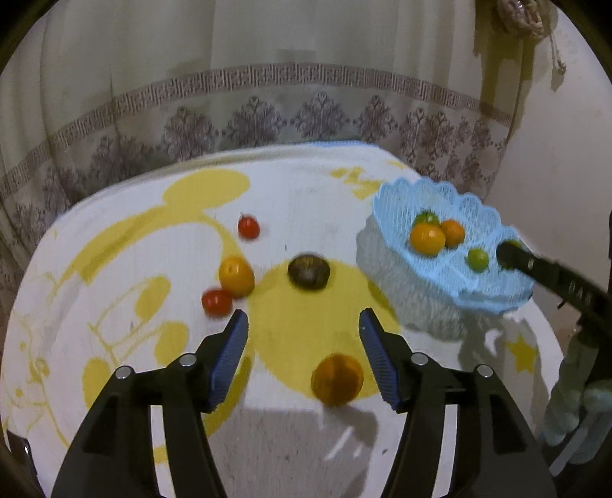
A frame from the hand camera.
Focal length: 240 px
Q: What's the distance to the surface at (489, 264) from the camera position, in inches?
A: 9.3
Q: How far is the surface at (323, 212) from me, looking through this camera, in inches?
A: 12.2
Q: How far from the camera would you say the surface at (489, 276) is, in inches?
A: 8.9
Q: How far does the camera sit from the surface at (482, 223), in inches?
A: 10.3
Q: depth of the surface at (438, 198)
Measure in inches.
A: 11.4
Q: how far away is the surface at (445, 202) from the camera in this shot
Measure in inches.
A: 11.4
